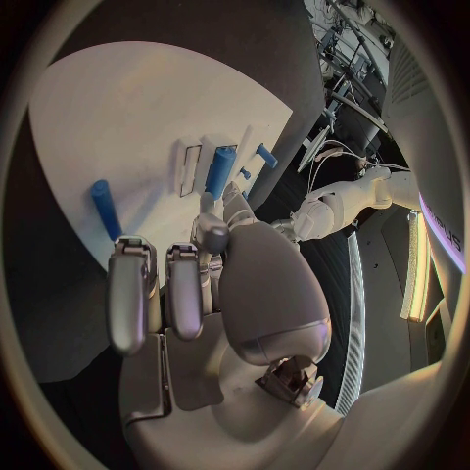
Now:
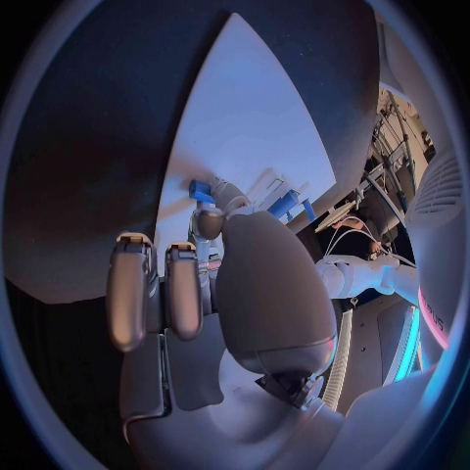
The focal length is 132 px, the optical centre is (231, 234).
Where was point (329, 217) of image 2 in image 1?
[308, 152]
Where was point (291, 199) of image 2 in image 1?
[223, 158]
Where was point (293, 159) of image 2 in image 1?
[205, 112]
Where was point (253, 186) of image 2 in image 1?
[172, 172]
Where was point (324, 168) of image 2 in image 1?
[265, 102]
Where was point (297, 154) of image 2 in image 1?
[206, 104]
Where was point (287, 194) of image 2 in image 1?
[216, 156]
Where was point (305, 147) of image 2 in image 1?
[213, 90]
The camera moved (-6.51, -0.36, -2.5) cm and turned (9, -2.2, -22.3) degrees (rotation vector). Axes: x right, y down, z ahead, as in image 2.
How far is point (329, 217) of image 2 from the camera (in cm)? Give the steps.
In image 1: (308, 152)
Lens distortion: too large to triangulate
Depth by eye ~ 143.7 cm
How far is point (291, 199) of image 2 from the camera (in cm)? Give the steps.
In image 1: (223, 158)
Lens distortion: too large to triangulate
Depth by eye ~ 17.0 cm
